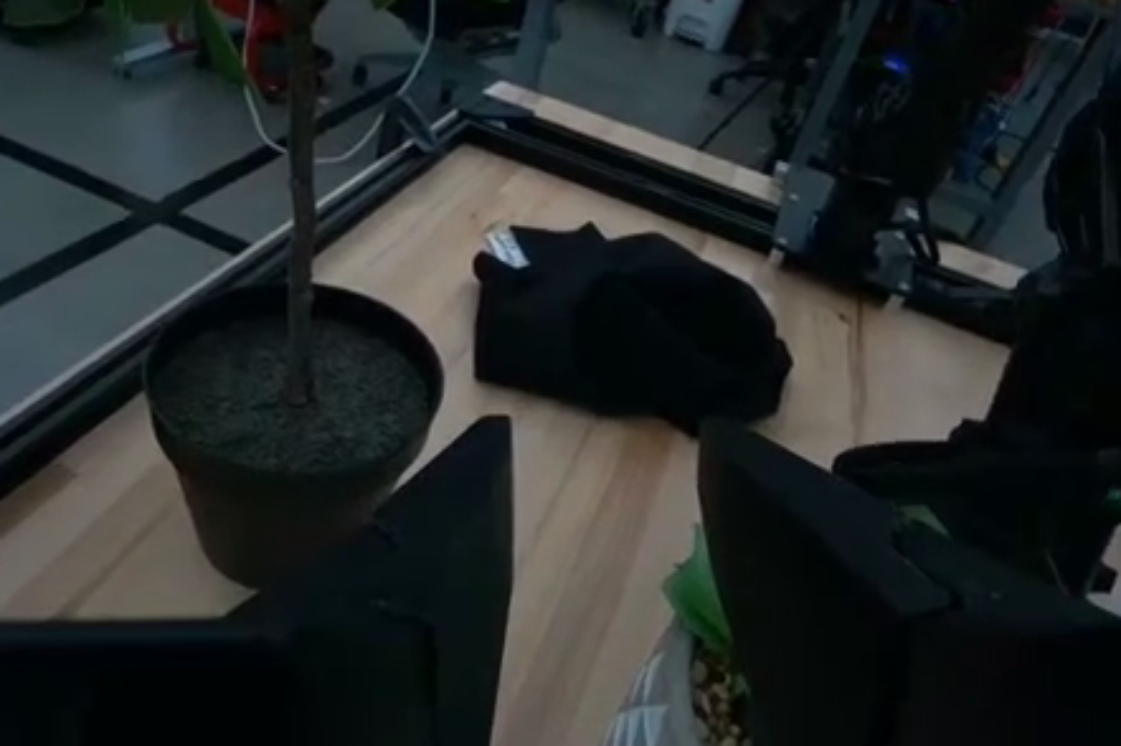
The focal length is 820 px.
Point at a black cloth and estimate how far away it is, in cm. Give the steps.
Location: (622, 328)
Endpoints: (481, 292), (789, 358)
Apparent size = sqrt((789 - 481)^2 + (358 - 292)^2) = 315 px
Actual size: about 21.1 cm
Distance from the camera = focal length * actual size / apparent size = 820 * 21.1 / 315 = 54.9 cm
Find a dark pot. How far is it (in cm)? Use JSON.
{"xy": [272, 516], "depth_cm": 31.5}
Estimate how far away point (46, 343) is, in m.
1.702
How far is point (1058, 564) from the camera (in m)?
0.296
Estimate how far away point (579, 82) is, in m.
3.535
